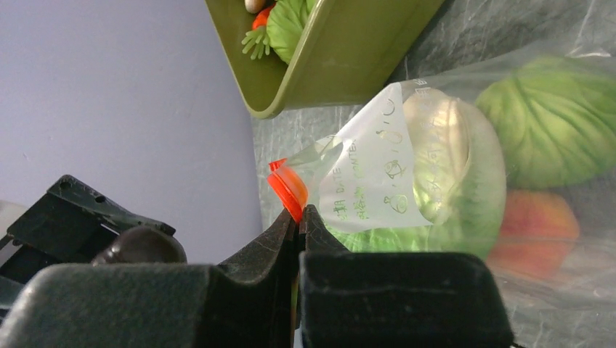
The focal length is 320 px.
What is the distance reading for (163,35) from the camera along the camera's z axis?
2.382ft

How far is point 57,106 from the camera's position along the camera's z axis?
0.615m

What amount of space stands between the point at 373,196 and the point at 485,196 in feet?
0.359

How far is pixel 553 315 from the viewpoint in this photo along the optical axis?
0.912 feet

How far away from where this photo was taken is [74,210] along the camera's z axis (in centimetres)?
27.3

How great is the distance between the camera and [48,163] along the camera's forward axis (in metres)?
0.604

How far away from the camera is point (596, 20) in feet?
0.775

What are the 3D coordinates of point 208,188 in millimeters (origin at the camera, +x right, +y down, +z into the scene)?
(-257, 40, 766)

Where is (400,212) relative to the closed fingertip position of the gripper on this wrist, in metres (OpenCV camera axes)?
(0.052, 0.003, 0.017)

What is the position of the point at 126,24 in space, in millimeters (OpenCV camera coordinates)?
(-413, -327, 686)

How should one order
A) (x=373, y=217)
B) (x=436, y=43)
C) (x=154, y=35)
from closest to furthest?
(x=373, y=217) < (x=436, y=43) < (x=154, y=35)

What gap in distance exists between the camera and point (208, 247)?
0.761 m

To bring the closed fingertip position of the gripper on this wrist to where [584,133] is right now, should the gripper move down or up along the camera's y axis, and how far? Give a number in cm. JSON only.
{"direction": "up", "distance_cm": 4.7}

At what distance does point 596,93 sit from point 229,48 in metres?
0.402

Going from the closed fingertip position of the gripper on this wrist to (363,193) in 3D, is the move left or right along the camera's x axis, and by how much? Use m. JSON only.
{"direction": "right", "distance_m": 0.031}

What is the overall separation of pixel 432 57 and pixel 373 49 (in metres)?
0.080

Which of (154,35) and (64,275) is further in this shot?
(154,35)

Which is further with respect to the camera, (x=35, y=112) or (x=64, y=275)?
(x=35, y=112)

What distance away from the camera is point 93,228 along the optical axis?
27.8cm

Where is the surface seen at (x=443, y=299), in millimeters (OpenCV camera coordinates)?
(13, 13, 32)

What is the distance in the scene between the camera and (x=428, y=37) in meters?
0.357

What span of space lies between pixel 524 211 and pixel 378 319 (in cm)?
27.4

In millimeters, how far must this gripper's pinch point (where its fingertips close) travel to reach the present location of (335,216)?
17

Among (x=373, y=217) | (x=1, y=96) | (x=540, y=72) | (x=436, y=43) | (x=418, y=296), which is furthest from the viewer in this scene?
(x=1, y=96)

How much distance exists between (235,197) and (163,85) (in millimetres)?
314

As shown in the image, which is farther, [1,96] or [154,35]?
[154,35]

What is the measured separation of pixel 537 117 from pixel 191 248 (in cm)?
71.5
